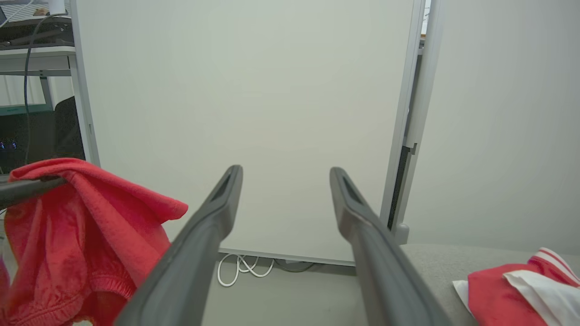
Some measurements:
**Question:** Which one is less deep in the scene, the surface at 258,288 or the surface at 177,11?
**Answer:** The surface at 177,11 is in front.

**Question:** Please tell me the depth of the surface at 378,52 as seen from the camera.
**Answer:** 22.6 inches from the camera.

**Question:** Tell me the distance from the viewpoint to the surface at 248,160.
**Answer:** 27.7 inches.

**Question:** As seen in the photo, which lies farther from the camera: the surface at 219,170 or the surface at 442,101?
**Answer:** The surface at 219,170, by depth.

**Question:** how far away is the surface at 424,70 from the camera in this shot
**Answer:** Roughly 22.6 inches.

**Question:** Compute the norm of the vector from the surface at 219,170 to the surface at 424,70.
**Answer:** About 25.8 inches, straight-line.

